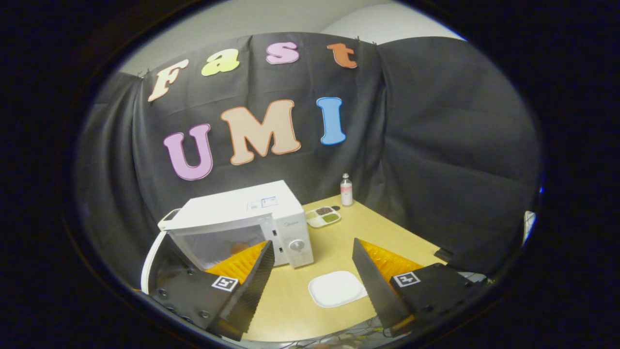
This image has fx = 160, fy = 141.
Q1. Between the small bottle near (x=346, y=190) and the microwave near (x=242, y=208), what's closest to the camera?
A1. the microwave

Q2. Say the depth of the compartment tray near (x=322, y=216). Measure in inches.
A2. 27.7 in

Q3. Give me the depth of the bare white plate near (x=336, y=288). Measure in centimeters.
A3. 32.2 cm

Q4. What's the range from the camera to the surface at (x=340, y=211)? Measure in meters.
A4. 0.742 m

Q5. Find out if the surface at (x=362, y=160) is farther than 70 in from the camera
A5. nope

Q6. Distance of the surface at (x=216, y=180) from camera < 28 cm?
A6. nope

